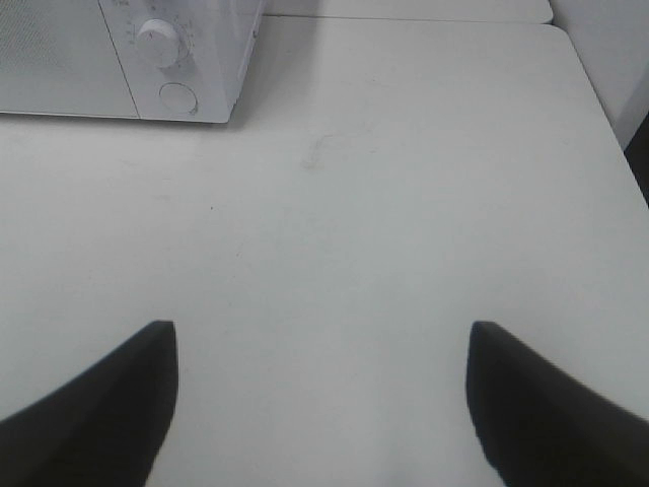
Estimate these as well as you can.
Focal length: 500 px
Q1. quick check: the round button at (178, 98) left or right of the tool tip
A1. Left.

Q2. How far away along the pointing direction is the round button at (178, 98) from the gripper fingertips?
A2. 40.9 centimeters.

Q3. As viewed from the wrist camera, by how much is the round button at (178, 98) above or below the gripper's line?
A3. Up 0.9 centimeters.

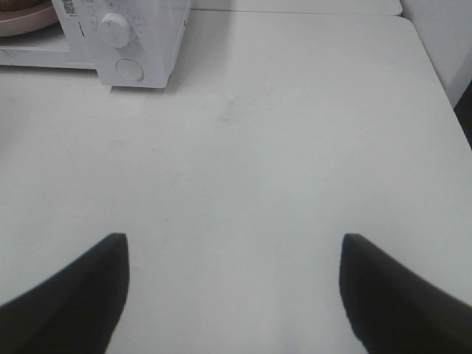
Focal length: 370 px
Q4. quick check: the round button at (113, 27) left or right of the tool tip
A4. Left.

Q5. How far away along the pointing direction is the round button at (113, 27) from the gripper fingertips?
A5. 35.9 centimeters.

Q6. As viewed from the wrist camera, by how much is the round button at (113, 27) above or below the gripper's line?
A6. Up 6.5 centimeters.

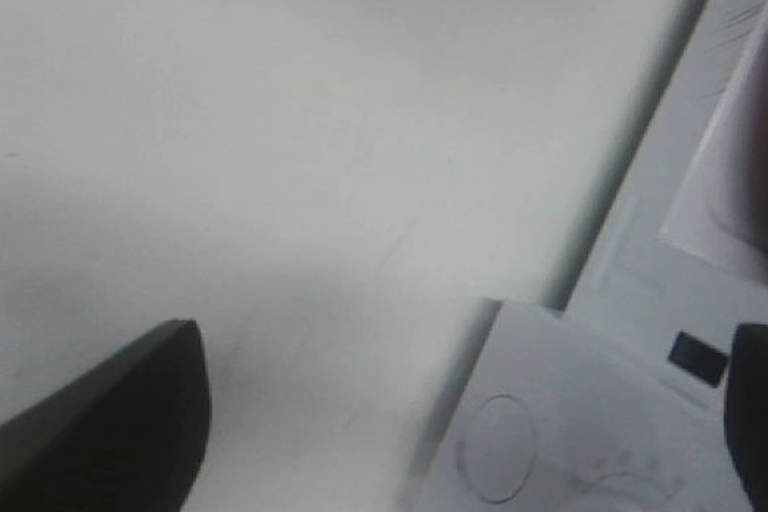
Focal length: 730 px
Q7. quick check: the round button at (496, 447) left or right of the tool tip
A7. Right.

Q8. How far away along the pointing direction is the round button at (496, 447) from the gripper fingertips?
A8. 12.0 centimeters.

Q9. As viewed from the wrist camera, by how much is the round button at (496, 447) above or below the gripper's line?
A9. Down 11.8 centimeters.

